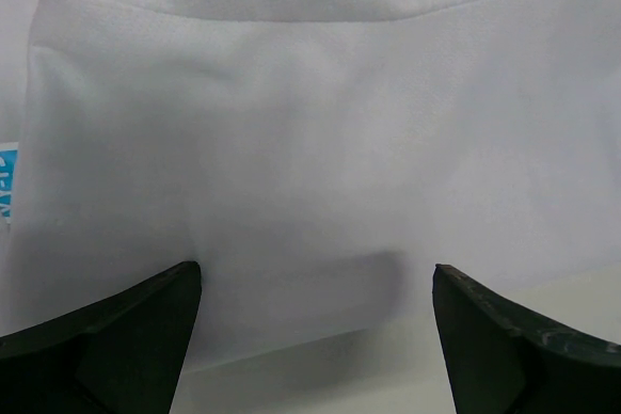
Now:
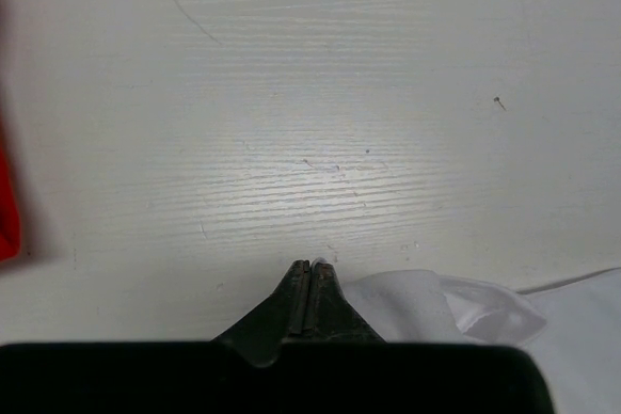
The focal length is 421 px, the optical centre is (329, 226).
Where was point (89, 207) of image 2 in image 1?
out of view
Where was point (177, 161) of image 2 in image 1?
out of view
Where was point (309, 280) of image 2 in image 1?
on the gripper
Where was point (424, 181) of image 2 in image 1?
out of view
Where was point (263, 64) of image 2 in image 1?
out of view
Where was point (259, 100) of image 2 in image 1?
out of view
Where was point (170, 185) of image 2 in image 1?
out of view
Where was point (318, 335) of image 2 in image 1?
on the gripper
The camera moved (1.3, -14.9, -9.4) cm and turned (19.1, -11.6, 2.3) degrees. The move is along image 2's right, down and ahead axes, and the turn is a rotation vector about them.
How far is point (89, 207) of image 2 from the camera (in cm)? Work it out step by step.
In image 1: out of view, so can't triangulate
Estimated depth ~ 23.3 cm
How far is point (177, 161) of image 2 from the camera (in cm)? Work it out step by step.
In image 1: out of view, so can't triangulate
Estimated depth ~ 23.8 cm
